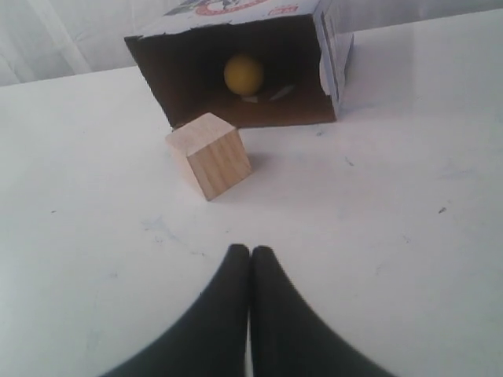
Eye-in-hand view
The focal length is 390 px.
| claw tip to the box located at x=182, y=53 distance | 16.1 in |
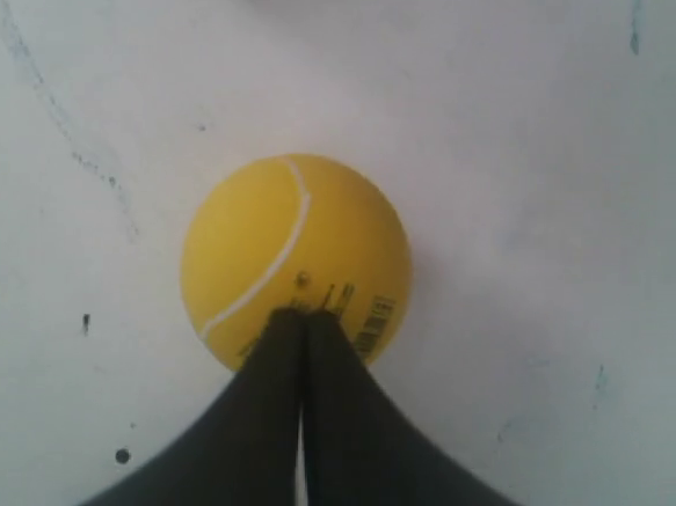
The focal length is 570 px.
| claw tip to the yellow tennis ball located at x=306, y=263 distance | 0.8 in |
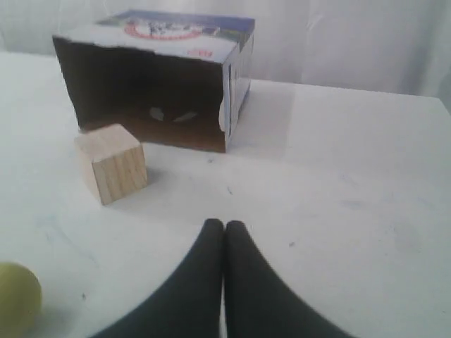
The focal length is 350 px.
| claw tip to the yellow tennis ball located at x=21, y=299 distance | 9.0 in |
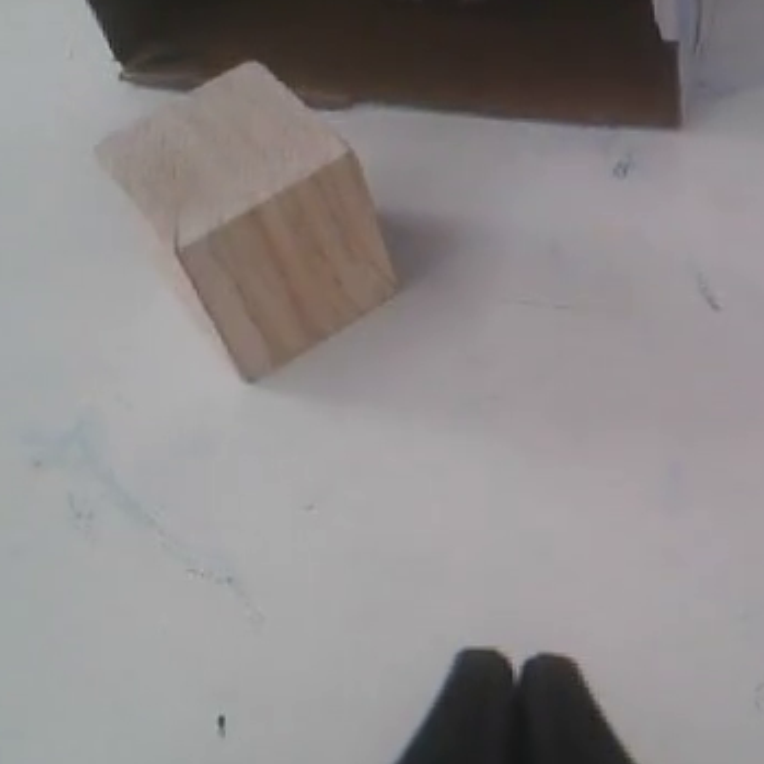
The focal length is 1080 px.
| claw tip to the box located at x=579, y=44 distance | 14.0 in |
